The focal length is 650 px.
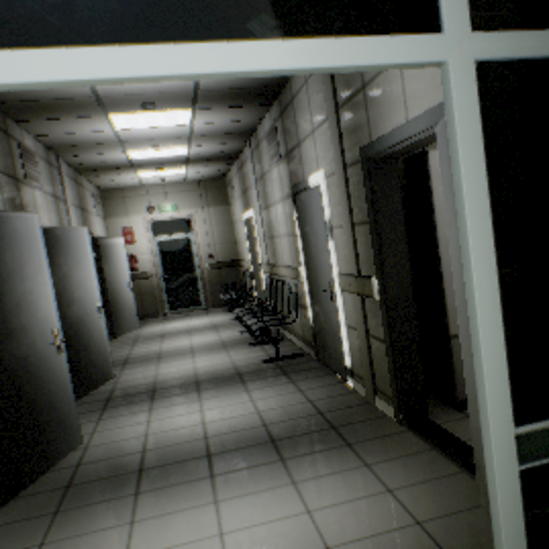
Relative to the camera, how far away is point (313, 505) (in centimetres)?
385

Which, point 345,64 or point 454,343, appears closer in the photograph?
point 345,64

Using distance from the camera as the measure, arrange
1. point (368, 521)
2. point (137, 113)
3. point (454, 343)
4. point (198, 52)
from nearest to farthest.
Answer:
point (198, 52) → point (368, 521) → point (454, 343) → point (137, 113)

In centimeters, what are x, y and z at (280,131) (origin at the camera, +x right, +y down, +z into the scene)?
(14, -180, 850)

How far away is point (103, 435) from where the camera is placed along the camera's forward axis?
6378 millimetres

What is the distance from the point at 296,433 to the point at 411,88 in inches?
114

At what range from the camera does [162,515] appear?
4.16 meters

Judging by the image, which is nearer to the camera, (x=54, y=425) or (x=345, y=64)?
(x=345, y=64)

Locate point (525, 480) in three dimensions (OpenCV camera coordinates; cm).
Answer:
(73, 60, 178)

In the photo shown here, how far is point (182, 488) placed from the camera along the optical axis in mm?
4558

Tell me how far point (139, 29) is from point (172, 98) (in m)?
6.44

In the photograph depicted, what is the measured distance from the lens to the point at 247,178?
1272 cm

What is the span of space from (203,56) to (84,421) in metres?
6.11

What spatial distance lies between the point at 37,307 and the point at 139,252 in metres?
11.8

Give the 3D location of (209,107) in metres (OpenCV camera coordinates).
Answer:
(-0.73, -2.05, 8.47)

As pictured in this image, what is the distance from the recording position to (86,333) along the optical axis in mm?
8610

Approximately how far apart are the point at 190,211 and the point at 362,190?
1259 cm

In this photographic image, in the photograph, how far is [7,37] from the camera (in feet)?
5.15

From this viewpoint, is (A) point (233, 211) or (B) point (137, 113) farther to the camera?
(A) point (233, 211)

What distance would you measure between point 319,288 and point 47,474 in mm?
3316

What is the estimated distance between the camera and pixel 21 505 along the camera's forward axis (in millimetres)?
4851

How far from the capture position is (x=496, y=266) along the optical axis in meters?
1.74

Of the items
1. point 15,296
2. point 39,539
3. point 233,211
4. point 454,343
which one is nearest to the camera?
point 39,539
